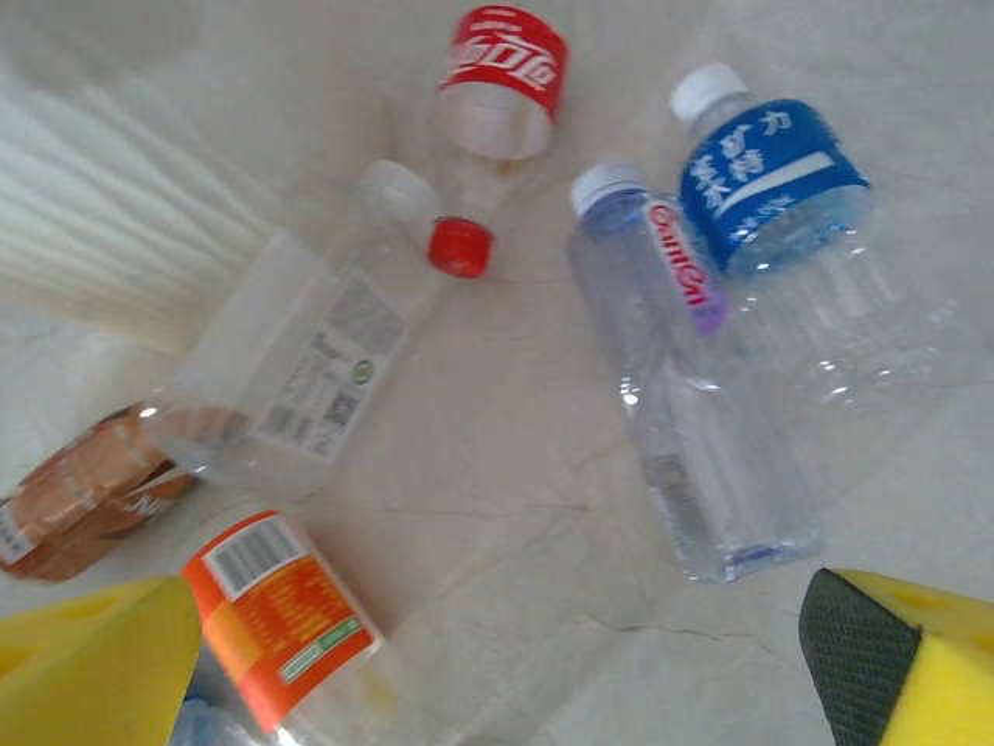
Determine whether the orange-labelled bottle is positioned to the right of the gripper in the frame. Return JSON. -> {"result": false}
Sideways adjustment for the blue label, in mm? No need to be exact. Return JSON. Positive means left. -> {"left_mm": -104}
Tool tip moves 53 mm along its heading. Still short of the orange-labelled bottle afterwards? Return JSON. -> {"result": true}
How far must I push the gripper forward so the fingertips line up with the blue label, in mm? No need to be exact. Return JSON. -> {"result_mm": 162}
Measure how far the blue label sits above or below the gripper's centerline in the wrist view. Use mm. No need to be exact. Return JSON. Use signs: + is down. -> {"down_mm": -31}
